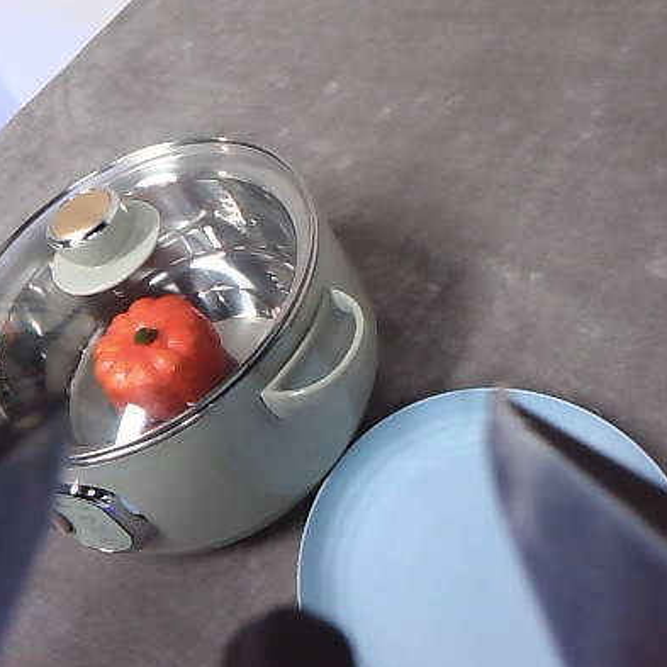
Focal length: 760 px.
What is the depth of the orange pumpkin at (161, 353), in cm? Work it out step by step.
Real size ≈ 7.4 cm
Endpoints: (106, 391), (209, 322)
Size in pixels = sqrt((209 - 106)^2 + (391 - 322)^2) = 124 px
Depth = focal length * real size / size in pixels = 760 * 7.4 / 124 = 45.4 cm
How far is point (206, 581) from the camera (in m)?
0.464
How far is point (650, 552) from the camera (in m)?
0.085
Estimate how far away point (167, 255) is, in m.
0.553
